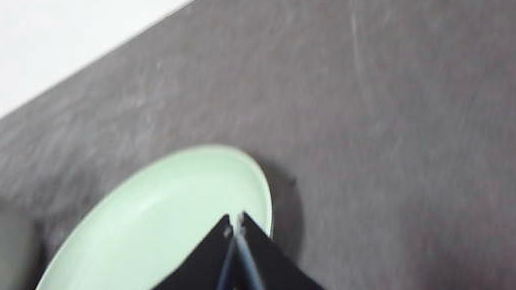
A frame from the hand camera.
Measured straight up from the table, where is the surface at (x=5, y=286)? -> It's 4.0cm up.
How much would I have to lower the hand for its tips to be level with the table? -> The drop is 11.6cm.
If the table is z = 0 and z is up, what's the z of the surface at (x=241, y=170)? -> It's 1.8cm up.
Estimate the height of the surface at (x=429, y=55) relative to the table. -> Its height is 0.0cm.
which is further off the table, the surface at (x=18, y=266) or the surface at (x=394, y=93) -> It's the surface at (x=18, y=266).
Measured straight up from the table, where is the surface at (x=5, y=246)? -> It's 5.5cm up.
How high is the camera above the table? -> It's 20.4cm up.
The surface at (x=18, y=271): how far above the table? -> It's 3.6cm up.
